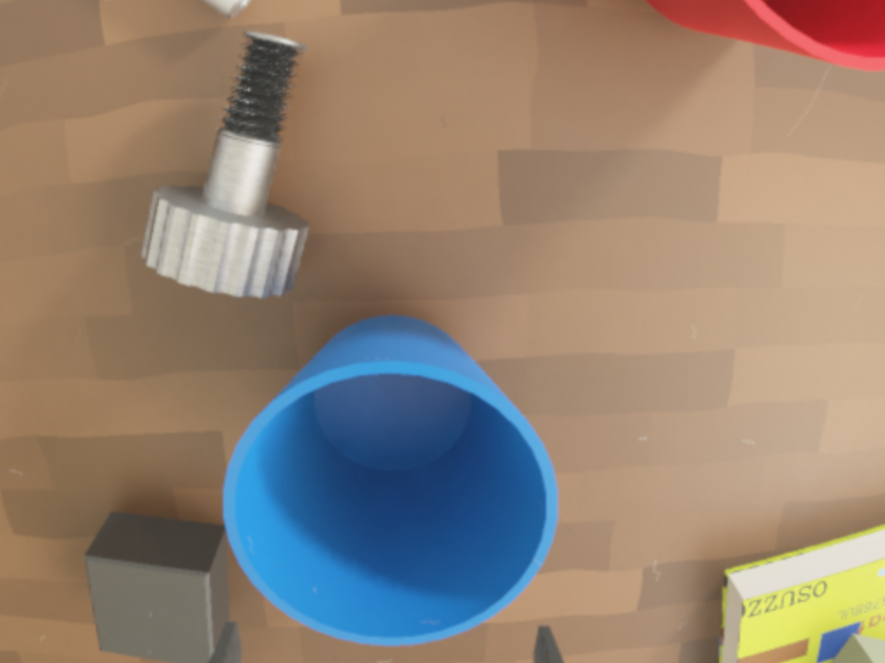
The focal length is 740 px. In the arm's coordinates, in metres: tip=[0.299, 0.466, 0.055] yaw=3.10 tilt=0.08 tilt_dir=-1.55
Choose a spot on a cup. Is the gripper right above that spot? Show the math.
Cup: at (390, 491)
Where the gripper would land: (392, 413)
Offset right in the image ≈ 0.000 m
Offset up in the image ≈ -0.025 m
Image right, in the arm's axes = (cos(yaw), sin(yaw)) = (cos(3.10), sin(3.10)) = (-0.999, 0.042)
Image up, in the arm's axes = (-sin(yaw), cos(yaw)) = (-0.042, -0.999)
Move = offset right · image right + offset up · image up = 0.000 · (-0.999, 0.042) + (-0.025) · (-0.042, -0.999) = (0.001, 0.025) m
Goal = tip + move = (0.299, 0.466) + (0.001, 0.025) = (0.300, 0.491) m
Distance to move = √(0.001² + 0.025²) = 0.025 m
Lined up (within 0.02 m)? 0.025 ≥ 0.02, so no
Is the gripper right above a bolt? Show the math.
Bolt: at (236, 192)
Where the gripper would land: (392, 413)
Offset right in the image ≈ -0.045 m
Offset up in the image ≈ 0.081 m
Image right, in the arm's axes = (cos(yaw), sin(yaw)) = (cos(3.10), sin(3.10)) = (-0.999, 0.042)
Image up, in the arm's axes = (-sin(yaw), cos(yaw)) = (-0.042, -0.999)
Move = offset right · image right + offset up · image up = -0.045 · (-0.999, 0.042) + 0.081 · (-0.042, -0.999) = (0.042, -0.083) m
Goal = tip + move = (0.299, 0.466) + (0.042, -0.083) = (0.341, 0.383) m
Distance to move = √(0.042² + (-0.083)²) = 0.093 m
Lined up (within 0.02 m)? 0.093 ≥ 0.02, so no
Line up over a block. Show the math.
Block: at (159, 587)
Where the gripper would land: (392, 413)
Offset right in the image ≈ -0.084 m
Offset up in the image ≈ -0.058 m
Image right, in the arm's axes = (cos(yaw), sin(yaw)) = (cos(3.10), sin(3.10)) = (-0.999, 0.042)
Image up, in the arm's axes = (-sin(yaw), cos(yaw)) = (-0.042, -0.999)
Move = offset right · image right + offset up · image up = -0.084 · (-0.999, 0.042) + (-0.058) · (-0.042, -0.999) = (0.086, 0.054) m
Goal = tip + move = (0.299, 0.466) + (0.086, 0.054) = (0.385, 0.520) m
Distance to move = √(0.086² + 0.054²) = 0.102 m
Already lined up (within 0.02 m)? 0.102 ≥ 0.02, so no
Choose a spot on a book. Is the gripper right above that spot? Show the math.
Book: at (812, 625)
Where the gripper would land: (392, 413)
Offset right in the image ≈ 0.186 m
Offset up in the image ≈ -0.092 m
Image right, in the arm's axes = (cos(yaw), sin(yaw)) = (cos(3.10), sin(3.10)) = (-0.999, 0.042)
Image up, in the arm's axes = (-sin(yaw), cos(yaw)) = (-0.042, -0.999)
Move = offset right · image right + offset up · image up = 0.186 · (-0.999, 0.042) + (-0.092) · (-0.042, -0.999) = (-0.182, 0.100) m
Goal = tip + move = (0.299, 0.466) + (-0.182, 0.100) = (0.117, 0.566) m
Distance to move = √((-0.182)² + 0.100²) = 0.208 m
Lined up (within 0.02 m)? 0.208 ≥ 0.02, so no
